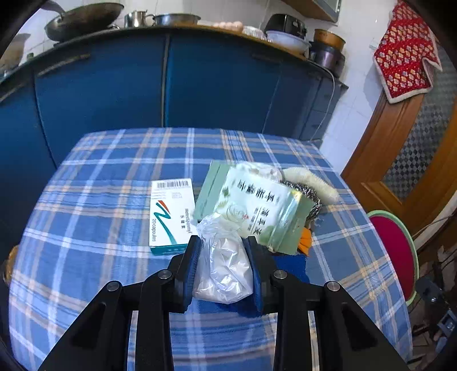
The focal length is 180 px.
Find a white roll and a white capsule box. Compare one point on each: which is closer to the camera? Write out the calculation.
White roll: pixel (311, 182), depth ≈ 19.2 cm
White capsule box: pixel (171, 214), depth ≈ 17.1 cm
Compare the depths: 17.1 < 19.2
Closer: white capsule box
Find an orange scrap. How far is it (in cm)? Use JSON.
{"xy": [305, 239], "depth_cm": 18.7}
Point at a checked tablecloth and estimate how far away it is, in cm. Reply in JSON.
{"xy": [114, 177], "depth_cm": 21.9}
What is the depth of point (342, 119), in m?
1.030
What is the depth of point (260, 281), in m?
0.074
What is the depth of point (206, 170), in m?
0.257
